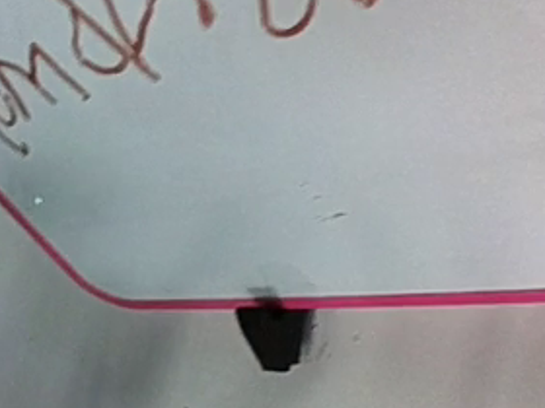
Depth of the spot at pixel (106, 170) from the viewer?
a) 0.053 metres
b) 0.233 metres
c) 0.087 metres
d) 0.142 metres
b
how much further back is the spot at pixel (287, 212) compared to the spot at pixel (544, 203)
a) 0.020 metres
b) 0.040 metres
b
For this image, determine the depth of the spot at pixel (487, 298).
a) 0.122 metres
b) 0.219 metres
b
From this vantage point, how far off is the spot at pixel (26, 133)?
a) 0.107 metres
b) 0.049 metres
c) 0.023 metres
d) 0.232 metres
d
